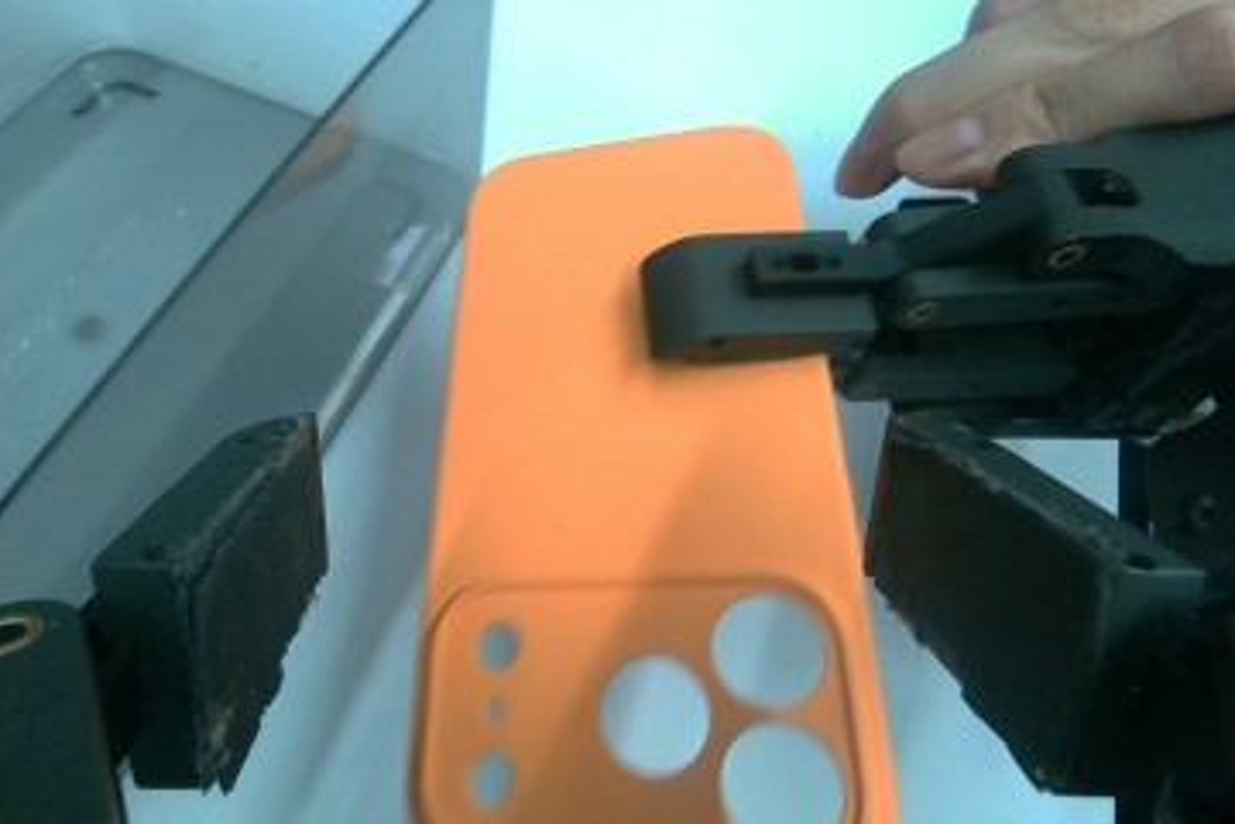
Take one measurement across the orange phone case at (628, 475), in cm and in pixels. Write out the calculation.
Physical span ≈ 7.1 cm
Edge pixels: (440, 478), (841, 473)
Span in the image = sqrt((841 - 440)^2 + (478 - 473)^2) = 401 px
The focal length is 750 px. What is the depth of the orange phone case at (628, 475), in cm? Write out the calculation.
Distance = focal length * physical span / span in the image = 750 * 7.1 / 401 = 13.3 cm
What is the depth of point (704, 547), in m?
0.13
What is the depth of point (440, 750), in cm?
11.6
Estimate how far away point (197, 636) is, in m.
0.06
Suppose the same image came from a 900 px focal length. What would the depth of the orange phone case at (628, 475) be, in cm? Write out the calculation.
Distance = focal length * physical span / span in the image = 900 * 7.1 / 401 = 15.9 cm
